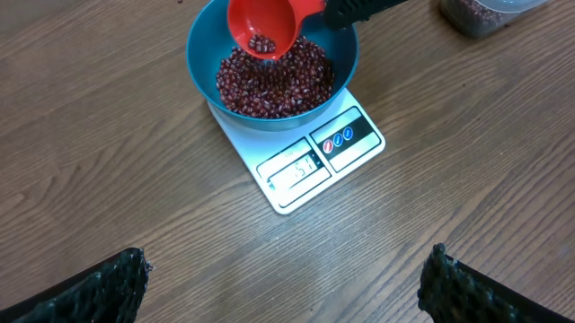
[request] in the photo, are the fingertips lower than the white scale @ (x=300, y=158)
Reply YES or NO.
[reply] YES
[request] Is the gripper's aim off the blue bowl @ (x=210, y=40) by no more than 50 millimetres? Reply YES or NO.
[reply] NO
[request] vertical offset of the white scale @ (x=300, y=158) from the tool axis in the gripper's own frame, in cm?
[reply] 7.0 down
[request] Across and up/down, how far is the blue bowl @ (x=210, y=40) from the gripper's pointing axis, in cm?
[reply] 8.4 left and 5.2 up
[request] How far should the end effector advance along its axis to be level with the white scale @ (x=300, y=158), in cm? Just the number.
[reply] 23.0
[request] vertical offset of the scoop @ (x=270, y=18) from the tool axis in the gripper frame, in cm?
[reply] 7.3 up
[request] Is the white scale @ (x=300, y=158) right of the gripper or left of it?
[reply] right
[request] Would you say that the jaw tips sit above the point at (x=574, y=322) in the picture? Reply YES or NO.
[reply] YES
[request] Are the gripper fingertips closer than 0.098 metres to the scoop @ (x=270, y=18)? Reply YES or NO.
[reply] NO
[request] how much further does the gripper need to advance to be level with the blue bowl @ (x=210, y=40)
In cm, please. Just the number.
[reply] 26.9
